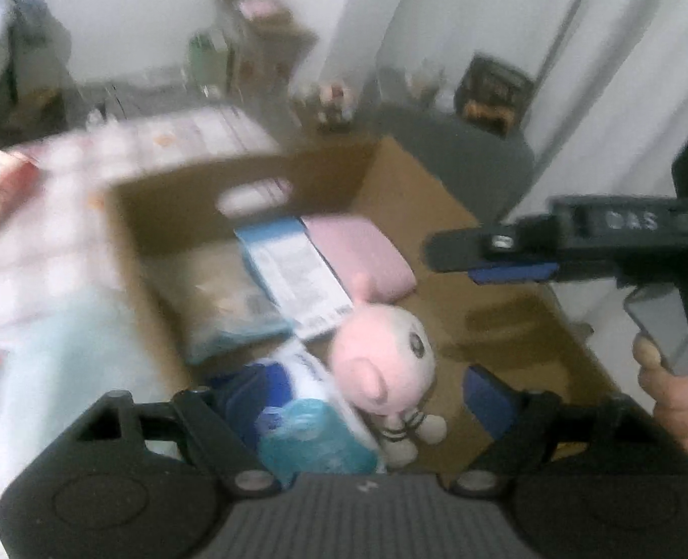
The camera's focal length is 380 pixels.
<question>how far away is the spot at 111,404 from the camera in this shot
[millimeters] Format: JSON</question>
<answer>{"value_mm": 84}</answer>
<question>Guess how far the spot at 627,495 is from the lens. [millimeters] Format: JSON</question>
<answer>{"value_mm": 43}</answer>
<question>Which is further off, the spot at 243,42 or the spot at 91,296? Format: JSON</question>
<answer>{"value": "spot at 243,42"}</answer>
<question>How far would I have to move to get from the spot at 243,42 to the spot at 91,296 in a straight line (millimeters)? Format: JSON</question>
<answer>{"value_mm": 1577}</answer>
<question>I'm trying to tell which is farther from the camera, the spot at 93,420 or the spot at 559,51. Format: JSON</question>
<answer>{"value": "spot at 559,51"}</answer>
